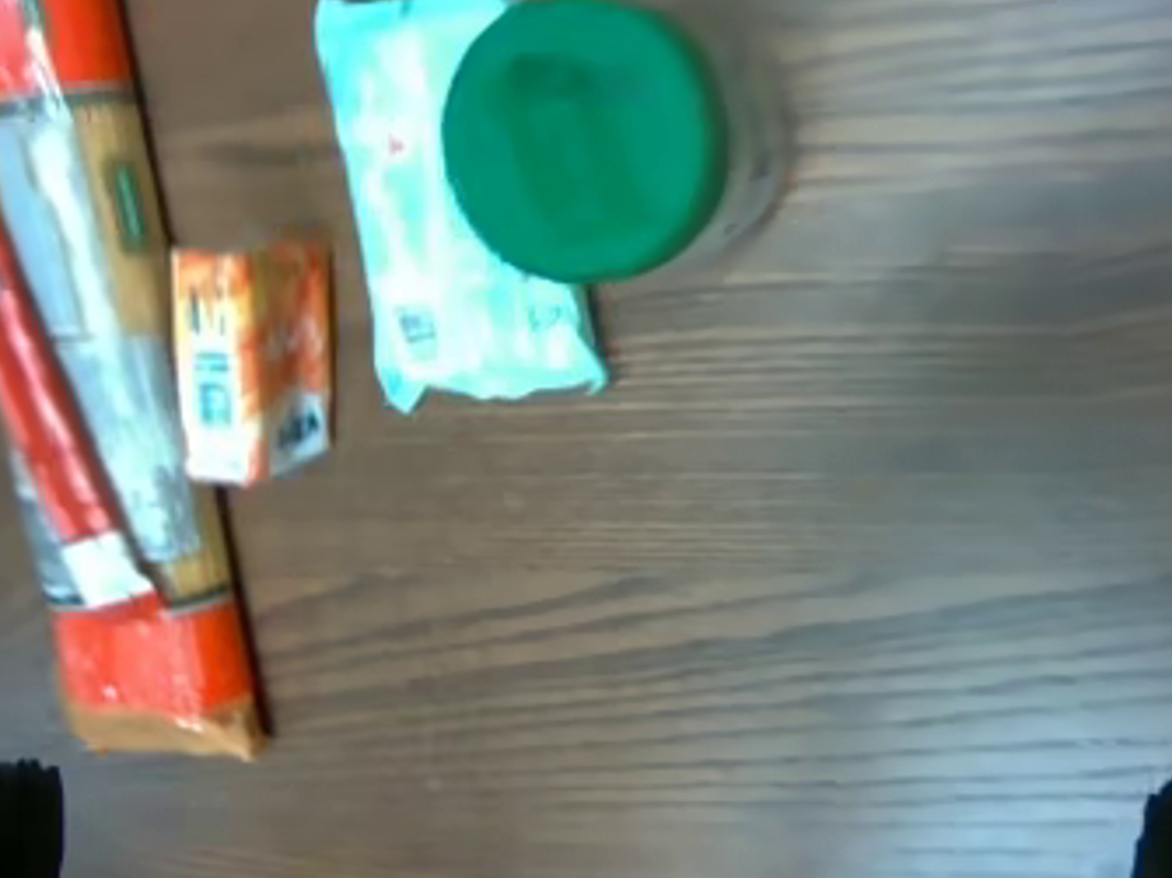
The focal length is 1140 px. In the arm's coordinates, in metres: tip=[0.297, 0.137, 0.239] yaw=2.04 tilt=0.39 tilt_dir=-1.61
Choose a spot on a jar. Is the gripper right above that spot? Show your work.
Jar: at (617, 141)
Going straight down, the gripper lands at: (906, 339)
Gap right in the picture ≈ -0.058 m
Gap up in the picture ≈ 0.055 m
Picture right, in the arm's axes = (cos(yaw), sin(yaw)) = (cos(2.04), sin(2.04)) = (-0.452, 0.892)
Picture up, in the arm's axes = (-sin(yaw), cos(yaw)) = (-0.892, -0.452)
Move = gap right × picture right + gap up × picture up = -0.058 × (-0.452, 0.892) + 0.055 × (-0.892, -0.452) = (-0.023, -0.077) m
New position = tip + move = (0.297, 0.137) + (-0.023, -0.077) = (0.274, 0.060) m
Distance to move = √((-0.023)² + (-0.077)²) = 0.080 m
Lined up (within 0.02 m)? 0.080 ≥ 0.02, so no
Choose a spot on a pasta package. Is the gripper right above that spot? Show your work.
Pasta package: at (8, 8)
Going straight down, the gripper lands at: (906, 339)
Gap right in the picture ≈ -0.289 m
Gap up in the picture ≈ 0.096 m
Picture right, in the arm's axes = (cos(yaw), sin(yaw)) = (cos(2.04), sin(2.04)) = (-0.452, 0.892)
Picture up, in the arm's axes = (-sin(yaw), cos(yaw)) = (-0.892, -0.452)
Move = gap right × picture right + gap up × picture up = -0.289 × (-0.452, 0.892) + 0.096 × (-0.892, -0.452) = (0.045, -0.301) m
New position = tip + move = (0.297, 0.137) + (0.045, -0.301) = (0.342, -0.164) m
Distance to move = √(0.045² + (-0.301)²) = 0.304 m
Lined up (within 0.02 m)? 0.304 ≥ 0.02, so no
